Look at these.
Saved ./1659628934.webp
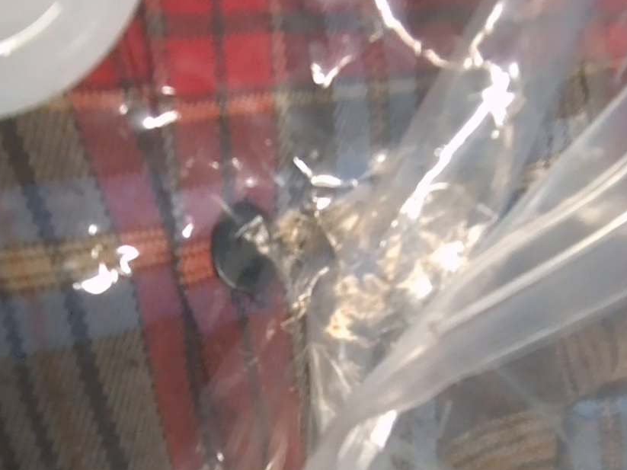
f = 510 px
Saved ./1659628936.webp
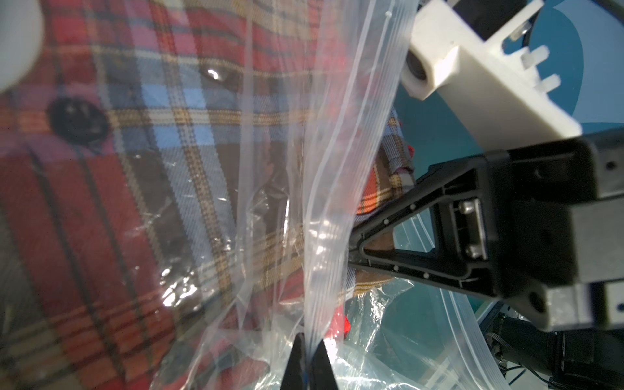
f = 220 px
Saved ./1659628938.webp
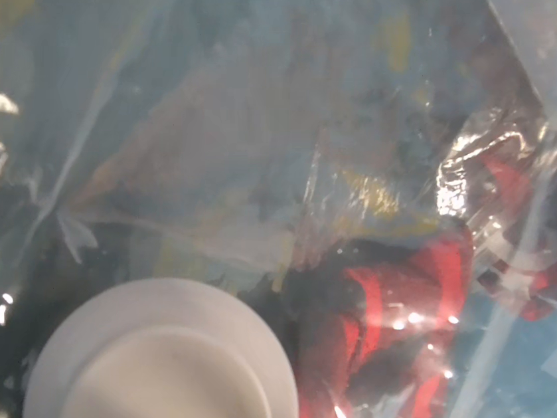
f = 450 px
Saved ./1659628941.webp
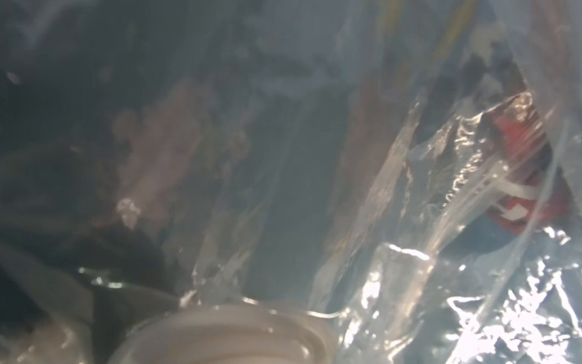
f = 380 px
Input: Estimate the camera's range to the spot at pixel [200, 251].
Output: 8.6 centimetres
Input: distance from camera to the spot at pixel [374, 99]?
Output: 9.9 centimetres
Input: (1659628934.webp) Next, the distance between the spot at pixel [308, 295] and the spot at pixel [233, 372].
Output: 1.8 centimetres
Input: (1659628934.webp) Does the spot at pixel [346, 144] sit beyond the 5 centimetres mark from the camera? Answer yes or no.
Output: Yes
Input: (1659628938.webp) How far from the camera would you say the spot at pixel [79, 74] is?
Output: 7.5 centimetres
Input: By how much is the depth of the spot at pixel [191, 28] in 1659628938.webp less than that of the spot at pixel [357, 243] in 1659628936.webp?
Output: 4.1 centimetres
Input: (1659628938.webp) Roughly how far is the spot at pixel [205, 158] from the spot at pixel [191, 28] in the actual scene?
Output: 2.3 centimetres
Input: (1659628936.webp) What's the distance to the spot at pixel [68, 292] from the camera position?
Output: 6.7 centimetres
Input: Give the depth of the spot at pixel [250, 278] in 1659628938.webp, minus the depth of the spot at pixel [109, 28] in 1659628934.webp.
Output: 4.7 centimetres
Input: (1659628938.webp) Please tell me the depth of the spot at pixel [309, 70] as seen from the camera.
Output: 10.7 centimetres
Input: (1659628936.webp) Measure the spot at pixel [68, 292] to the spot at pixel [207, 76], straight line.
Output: 8.6 centimetres
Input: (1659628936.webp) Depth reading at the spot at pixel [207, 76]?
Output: 9.3 centimetres
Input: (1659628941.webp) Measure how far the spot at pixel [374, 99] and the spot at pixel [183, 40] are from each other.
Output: 5.2 centimetres
